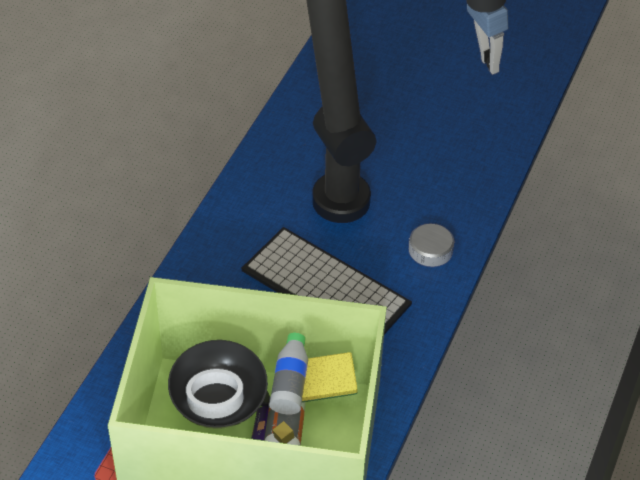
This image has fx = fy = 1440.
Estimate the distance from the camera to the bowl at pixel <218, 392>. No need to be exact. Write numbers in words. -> Two hundred thirty-seven centimetres.
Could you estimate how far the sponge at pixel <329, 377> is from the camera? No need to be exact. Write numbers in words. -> Two hundred thirty-seven centimetres.
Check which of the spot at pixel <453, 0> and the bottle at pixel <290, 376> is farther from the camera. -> The spot at pixel <453, 0>.
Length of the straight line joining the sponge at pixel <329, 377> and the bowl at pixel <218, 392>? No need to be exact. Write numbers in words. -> Eighteen centimetres.
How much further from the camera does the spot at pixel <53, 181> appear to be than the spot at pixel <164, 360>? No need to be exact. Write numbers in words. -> One hundred thirty-seven centimetres.
